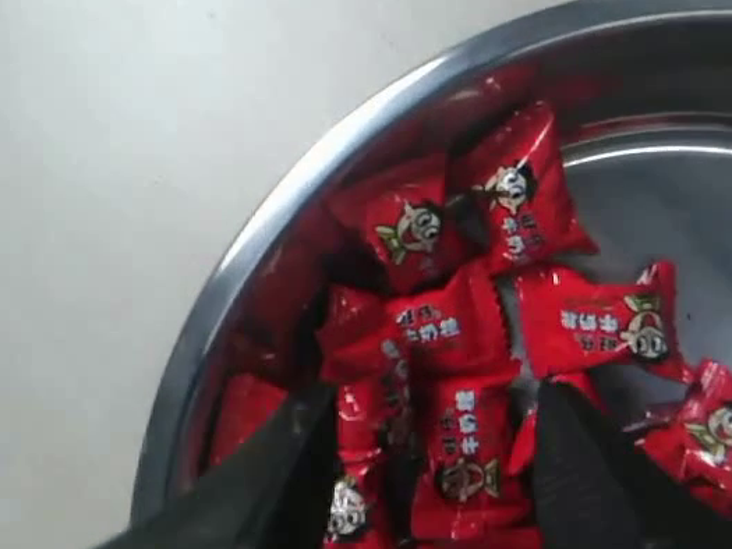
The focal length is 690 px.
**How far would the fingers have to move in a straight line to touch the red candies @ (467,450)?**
3.7 centimetres, roughly.

